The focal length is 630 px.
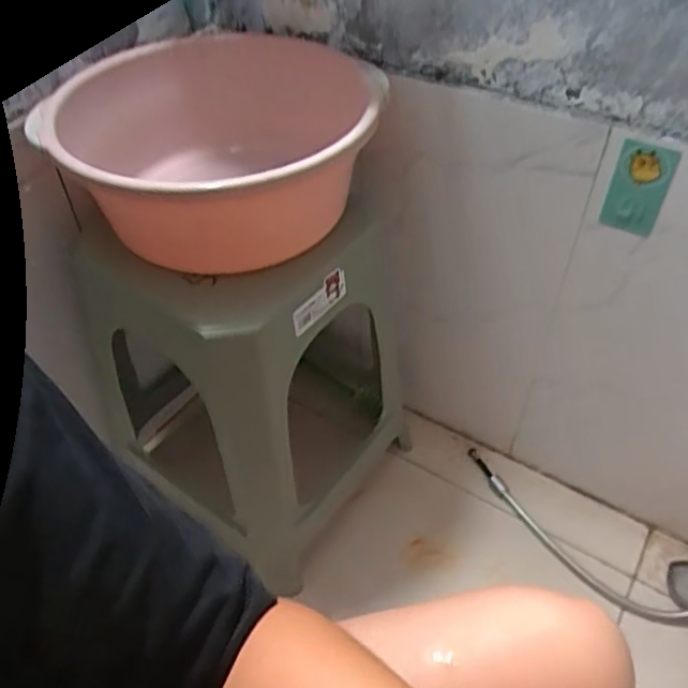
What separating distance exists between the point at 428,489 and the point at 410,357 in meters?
0.225

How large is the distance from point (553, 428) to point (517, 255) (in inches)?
12.71

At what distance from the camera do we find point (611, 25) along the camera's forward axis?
60.2 centimetres

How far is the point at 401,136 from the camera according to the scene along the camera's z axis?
80.3cm

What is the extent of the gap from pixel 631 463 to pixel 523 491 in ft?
0.639

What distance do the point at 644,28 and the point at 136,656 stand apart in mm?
647

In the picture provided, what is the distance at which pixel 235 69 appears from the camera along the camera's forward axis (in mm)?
764

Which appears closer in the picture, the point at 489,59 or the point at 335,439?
the point at 489,59

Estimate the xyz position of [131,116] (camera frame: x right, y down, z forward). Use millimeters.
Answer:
(-267, -286, 787)

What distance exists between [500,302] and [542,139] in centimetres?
26.4

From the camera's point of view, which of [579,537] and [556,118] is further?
[579,537]

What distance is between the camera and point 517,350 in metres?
0.940

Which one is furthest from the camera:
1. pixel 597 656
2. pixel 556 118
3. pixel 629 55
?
pixel 556 118

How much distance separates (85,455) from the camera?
255 mm

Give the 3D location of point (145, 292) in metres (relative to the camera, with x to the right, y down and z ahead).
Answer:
(-0.214, -0.056, 0.675)

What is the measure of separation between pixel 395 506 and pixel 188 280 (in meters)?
0.565

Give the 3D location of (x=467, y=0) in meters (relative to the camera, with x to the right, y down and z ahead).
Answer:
(0.133, -0.368, 0.673)

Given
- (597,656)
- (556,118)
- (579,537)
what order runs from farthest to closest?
(579,537), (556,118), (597,656)

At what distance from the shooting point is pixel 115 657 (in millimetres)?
250

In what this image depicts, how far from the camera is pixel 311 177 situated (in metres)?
0.586

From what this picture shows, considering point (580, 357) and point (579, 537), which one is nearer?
point (580, 357)

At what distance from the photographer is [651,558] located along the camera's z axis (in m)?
0.989

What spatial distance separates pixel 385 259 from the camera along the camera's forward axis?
962 millimetres
